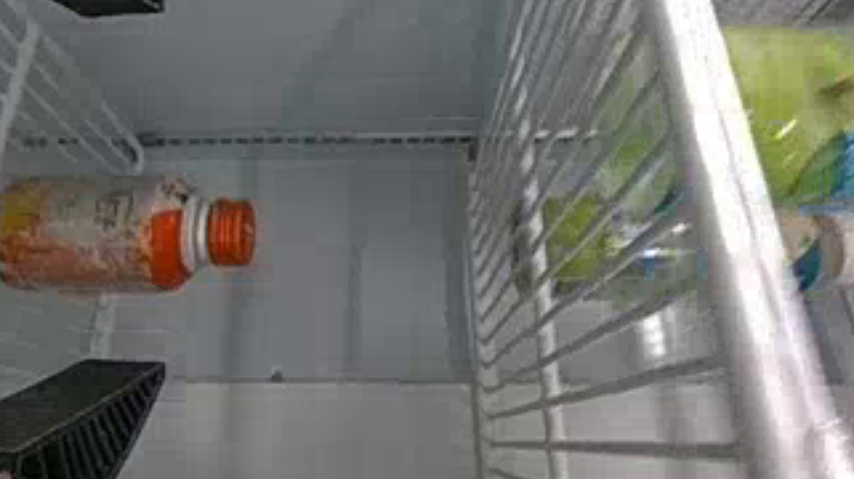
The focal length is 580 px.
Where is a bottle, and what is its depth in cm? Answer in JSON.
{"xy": [102, 235], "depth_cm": 28.8}
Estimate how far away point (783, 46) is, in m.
0.153
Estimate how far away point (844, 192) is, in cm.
15.2
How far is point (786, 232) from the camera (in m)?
0.286
